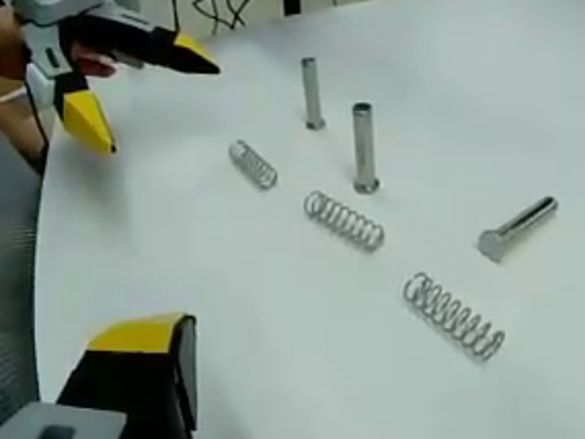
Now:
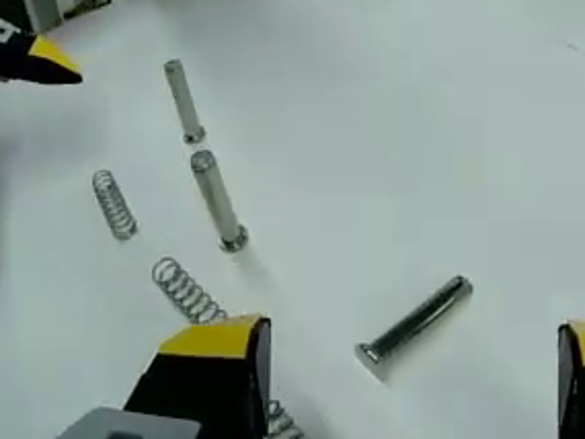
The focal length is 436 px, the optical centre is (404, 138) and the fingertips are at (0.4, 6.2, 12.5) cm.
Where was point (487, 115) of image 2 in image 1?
[550, 115]
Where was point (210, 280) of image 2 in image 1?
[351, 210]
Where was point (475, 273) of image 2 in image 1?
[557, 198]
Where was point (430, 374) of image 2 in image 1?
[532, 263]
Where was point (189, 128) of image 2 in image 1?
[313, 116]
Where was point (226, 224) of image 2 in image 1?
[368, 171]
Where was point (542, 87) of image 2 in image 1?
out of view
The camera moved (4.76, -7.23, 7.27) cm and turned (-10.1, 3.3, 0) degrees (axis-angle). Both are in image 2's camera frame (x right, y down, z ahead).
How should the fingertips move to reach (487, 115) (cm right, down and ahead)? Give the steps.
In image 1: (550, 115)
Lens distortion: small
Corrected for the turn = (550, 115) rotated by (10.1, -3.3, 0) degrees = (526, 37)
Parallax in y = 37 - 115 = -78 px
Pixels from centre = 37 - 138 = -101 px
Depth = (focal length * move down - pixels from centre * move ahead) / parallax = (436 * (-7.23) - (-101) * 7.27) / (-78) = (-3152.28 - (-734.27)) / (-78) = -2418.01 / (-78) = 31.0 cm
Right of the camera = (x - centre x) * depth / focal length = (487 - 404) * 31.0 / 436 = 5.9 cm
Down from the camera = (y - centre y) * depth / focal length = (115 - 138) * 31.0 / 436 = -1.6 cm
Offset = (right, down, depth) - fingertips = (5.9, -1.6, 31.0) - (0.4, 6.2, 12.5) = (5.5, -7.8, 18.5) cm
Would the fingertips close on that exact spot? no
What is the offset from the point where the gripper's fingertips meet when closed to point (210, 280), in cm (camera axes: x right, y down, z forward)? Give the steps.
In image 1: (351, 210)
Lens distortion: too large to triangulate
Depth ≈ 19.2 cm
Right of the camera ≈ -9.6 cm
Down from the camera ≈ 7.0 cm
Offset = (right, down, depth) - fingertips = (-9.6, 7.0, 19.2) - (0.4, 6.2, 12.5) = (-10.0, 0.8, 6.7) cm
Would the fingertips close on that exact spot? no
